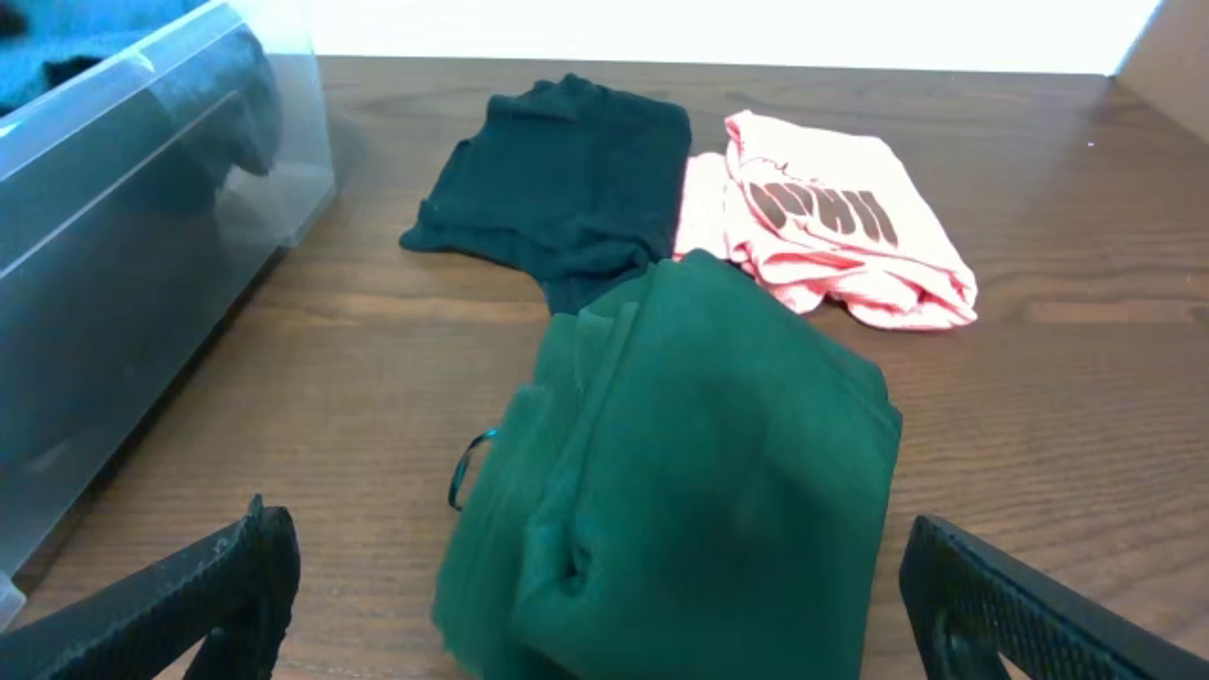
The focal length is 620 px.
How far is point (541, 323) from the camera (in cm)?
32.0
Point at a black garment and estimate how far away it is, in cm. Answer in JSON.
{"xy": [552, 201], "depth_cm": 36.4}
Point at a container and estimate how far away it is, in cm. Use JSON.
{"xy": [165, 157], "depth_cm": 24.2}
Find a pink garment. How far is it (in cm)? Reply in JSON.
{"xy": [803, 208], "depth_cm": 32.2}
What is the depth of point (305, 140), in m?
0.346
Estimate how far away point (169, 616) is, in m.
0.069
